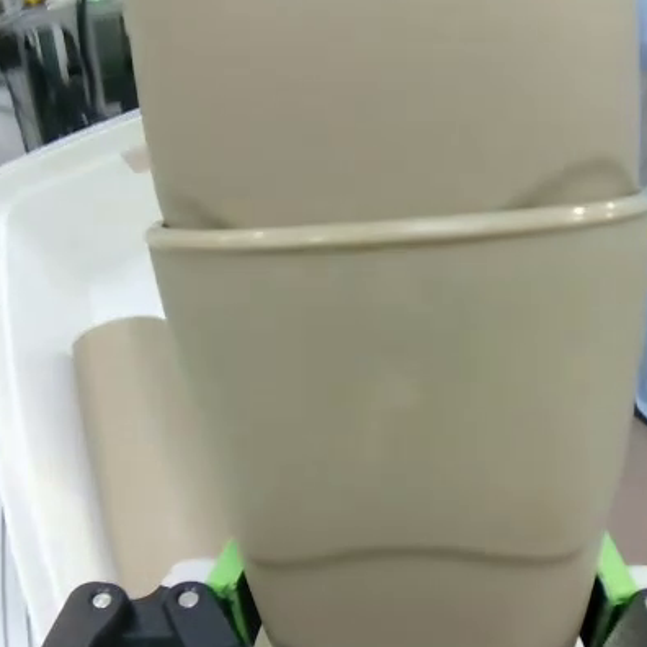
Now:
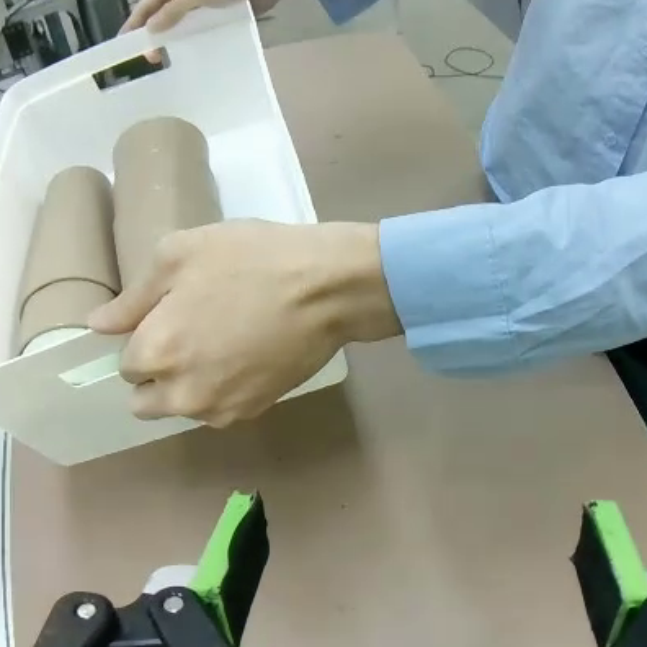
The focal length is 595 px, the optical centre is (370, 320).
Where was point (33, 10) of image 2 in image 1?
[27, 21]
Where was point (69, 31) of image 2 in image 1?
[60, 48]
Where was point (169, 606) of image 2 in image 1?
on the gripper
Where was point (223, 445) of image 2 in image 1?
out of view
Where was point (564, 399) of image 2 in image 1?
out of view
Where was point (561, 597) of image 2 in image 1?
out of view
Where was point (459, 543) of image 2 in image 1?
out of view
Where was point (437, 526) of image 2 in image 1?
out of view
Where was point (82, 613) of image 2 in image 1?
on the gripper
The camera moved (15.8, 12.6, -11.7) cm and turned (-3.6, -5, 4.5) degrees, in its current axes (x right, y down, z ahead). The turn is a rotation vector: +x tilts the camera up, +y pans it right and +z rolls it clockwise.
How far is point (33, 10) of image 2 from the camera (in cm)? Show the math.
In image 1: (27, 21)
Lens distortion: too large to triangulate
Depth ~ 183.0 cm
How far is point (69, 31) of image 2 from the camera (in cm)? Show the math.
In image 1: (60, 48)
Lens distortion: too large to triangulate
Depth ~ 220.9 cm
